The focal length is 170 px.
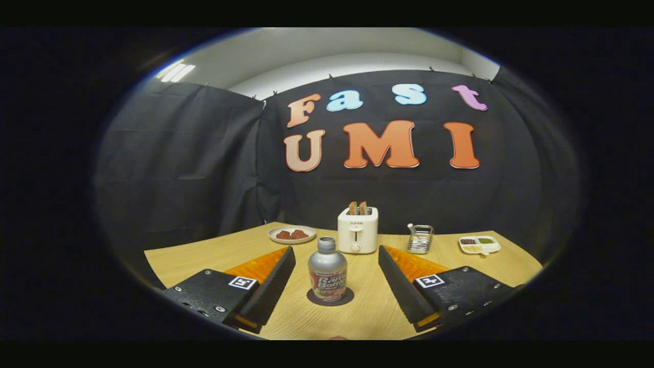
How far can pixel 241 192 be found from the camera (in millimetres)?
868

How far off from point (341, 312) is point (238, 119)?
113.3cm

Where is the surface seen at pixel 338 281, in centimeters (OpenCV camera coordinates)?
(1.1, 17.7, 24.7)

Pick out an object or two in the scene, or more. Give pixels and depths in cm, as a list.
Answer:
- light wooden table (204, 255): 40.1 cm

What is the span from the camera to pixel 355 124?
75.4 cm

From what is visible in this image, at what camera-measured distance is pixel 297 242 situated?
0.60m

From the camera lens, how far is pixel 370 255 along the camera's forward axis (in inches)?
19.08

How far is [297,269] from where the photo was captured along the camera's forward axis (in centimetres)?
40.8

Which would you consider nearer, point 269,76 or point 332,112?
point 332,112

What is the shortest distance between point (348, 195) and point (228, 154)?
0.72 metres

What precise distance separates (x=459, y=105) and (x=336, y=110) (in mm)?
639

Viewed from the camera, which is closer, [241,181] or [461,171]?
[461,171]

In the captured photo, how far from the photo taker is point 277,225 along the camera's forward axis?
0.92 meters

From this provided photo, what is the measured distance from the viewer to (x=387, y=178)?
735mm

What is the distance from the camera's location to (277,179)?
999mm

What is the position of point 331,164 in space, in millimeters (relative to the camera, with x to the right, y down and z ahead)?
(-3, -152, 844)

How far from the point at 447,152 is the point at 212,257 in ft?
3.37

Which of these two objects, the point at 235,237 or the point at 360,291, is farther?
the point at 235,237
